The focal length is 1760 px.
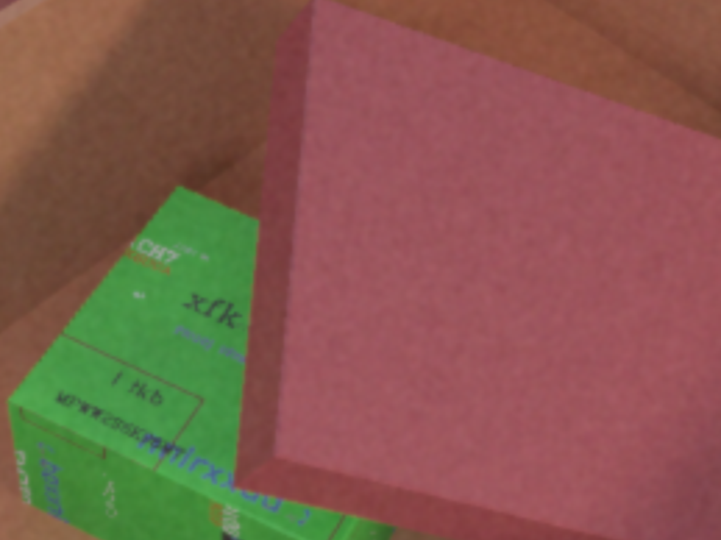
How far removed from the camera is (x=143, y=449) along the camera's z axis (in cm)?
45.7

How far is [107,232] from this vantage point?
55.7 centimetres

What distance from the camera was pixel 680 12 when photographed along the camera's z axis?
24.13 inches

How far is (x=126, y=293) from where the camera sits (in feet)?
1.607

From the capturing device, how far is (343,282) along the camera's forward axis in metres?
0.431

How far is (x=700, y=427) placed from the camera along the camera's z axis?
0.464m
